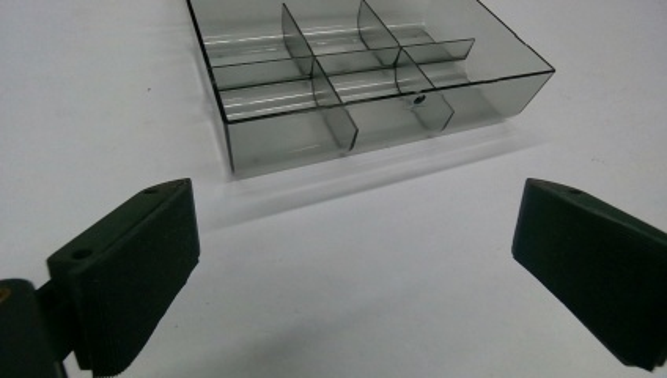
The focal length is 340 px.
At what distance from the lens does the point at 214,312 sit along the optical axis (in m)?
0.14

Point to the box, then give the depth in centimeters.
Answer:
[370,74], 22.5 centimeters

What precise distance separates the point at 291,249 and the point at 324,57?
0.382 ft

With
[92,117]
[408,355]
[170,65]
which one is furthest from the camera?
[170,65]

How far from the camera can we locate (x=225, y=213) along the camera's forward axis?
161mm

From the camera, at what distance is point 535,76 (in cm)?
18.3

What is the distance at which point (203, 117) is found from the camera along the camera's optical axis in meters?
0.19

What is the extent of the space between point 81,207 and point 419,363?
16.1cm

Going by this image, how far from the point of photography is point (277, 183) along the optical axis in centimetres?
17.4

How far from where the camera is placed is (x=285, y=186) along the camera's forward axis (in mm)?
174

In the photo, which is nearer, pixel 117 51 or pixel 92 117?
pixel 92 117

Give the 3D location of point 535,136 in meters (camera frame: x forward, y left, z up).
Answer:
(0.223, -0.133, 0.035)

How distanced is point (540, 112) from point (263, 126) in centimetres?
20.1

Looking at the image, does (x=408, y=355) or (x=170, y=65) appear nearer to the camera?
(x=408, y=355)

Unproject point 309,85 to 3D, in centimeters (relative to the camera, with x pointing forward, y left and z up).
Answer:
(21.1, 1.5, 6.4)

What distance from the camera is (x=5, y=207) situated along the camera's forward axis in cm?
14.8

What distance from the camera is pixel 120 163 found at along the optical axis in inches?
6.64

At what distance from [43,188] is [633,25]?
0.50 m
